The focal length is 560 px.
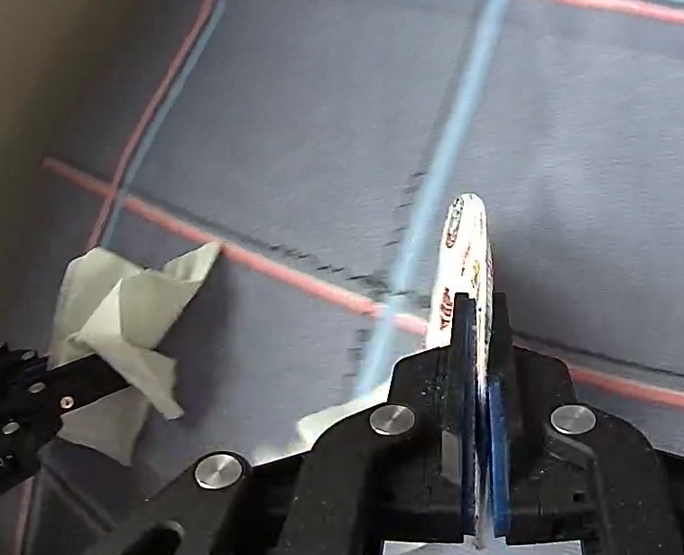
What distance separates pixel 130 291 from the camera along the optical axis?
21.3cm

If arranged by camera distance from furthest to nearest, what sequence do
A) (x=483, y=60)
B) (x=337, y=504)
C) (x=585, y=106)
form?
(x=483, y=60), (x=585, y=106), (x=337, y=504)

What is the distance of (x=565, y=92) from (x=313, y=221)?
0.374 ft

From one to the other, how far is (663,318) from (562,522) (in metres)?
0.120

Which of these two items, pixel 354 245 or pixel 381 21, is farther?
pixel 381 21

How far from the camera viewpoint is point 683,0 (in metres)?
0.178

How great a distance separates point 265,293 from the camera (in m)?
0.228

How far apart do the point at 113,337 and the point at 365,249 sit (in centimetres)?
10.8

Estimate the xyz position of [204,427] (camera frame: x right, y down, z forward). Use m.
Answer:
(-0.060, 0.064, 0.227)

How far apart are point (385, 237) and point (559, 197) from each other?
0.067m

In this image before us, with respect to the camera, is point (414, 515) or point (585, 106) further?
point (585, 106)

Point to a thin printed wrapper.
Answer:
(465,269)

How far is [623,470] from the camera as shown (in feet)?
0.220

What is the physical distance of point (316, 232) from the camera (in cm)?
22.6

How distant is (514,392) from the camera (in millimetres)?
90

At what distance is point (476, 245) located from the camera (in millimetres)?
129

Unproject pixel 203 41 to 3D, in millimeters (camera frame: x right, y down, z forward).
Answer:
(-84, -128, 290)

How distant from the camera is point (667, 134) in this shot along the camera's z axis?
0.172 meters
